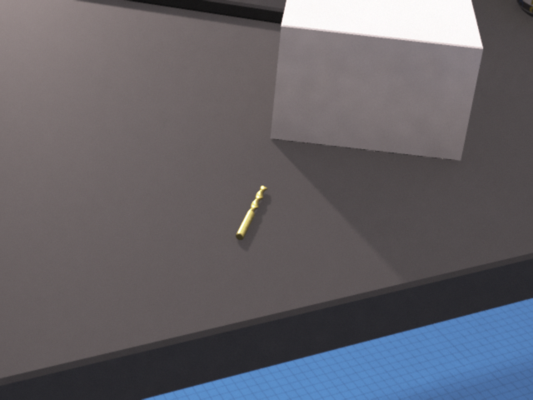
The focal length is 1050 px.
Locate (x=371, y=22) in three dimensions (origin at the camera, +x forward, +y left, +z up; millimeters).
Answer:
(592, -59, 100)

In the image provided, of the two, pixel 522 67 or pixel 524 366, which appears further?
pixel 524 366

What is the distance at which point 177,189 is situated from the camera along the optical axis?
0.553 meters

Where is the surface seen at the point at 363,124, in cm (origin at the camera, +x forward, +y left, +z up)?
(60.2, -5.6, 4.3)

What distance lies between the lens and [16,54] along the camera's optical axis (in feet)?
2.256

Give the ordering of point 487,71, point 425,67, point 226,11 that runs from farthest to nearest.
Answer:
1. point 226,11
2. point 487,71
3. point 425,67

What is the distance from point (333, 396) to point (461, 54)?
1.354m

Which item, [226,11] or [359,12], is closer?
[359,12]

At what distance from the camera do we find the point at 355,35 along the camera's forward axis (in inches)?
22.68

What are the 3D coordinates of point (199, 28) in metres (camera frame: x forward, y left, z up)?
(0.756, 0.048, 0.123)

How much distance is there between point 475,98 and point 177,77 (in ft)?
0.642

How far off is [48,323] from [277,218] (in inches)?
5.52

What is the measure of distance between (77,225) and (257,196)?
9.6 centimetres

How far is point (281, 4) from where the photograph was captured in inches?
30.67

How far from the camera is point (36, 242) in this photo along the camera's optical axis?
19.59 inches

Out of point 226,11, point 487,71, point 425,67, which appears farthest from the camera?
point 226,11

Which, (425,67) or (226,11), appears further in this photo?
(226,11)

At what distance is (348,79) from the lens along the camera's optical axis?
0.589 meters

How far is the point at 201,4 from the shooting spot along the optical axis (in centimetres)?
78.1

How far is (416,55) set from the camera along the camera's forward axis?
1.898 feet

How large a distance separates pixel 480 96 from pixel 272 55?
144 millimetres

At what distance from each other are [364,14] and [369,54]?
0.111ft

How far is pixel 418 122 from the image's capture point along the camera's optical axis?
0.599 m
